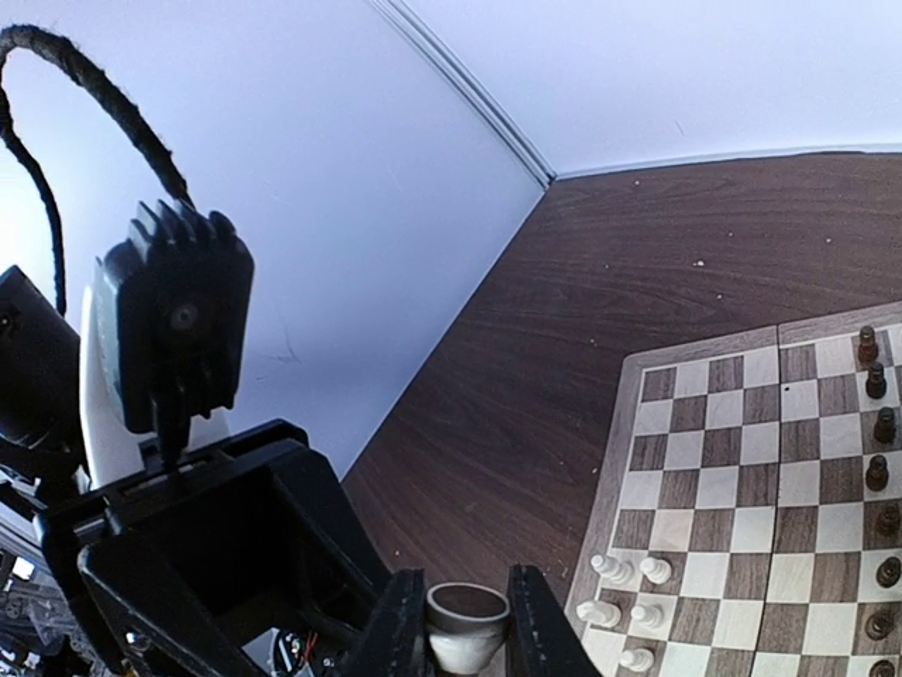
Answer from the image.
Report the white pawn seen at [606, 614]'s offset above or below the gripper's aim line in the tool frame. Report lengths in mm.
You'd move 182 mm down.
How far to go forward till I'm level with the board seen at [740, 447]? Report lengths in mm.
About 169 mm along the axis.
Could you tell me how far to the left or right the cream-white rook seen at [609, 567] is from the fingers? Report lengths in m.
0.095 m to the right or so.
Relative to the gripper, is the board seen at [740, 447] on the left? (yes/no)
no
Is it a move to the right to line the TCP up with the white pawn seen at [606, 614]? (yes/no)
yes
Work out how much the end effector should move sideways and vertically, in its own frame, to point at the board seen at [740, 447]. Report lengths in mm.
The gripper should go 194 mm to the right and 100 mm down.
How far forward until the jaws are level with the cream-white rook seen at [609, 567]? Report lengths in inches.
About 5.0 in.
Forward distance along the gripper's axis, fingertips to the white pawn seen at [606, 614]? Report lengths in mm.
Something like 105 mm.
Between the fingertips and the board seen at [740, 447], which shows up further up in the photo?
In the photo, the board seen at [740, 447] appears further up.
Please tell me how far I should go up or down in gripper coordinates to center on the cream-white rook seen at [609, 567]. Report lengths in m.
You'd move 0.158 m down.
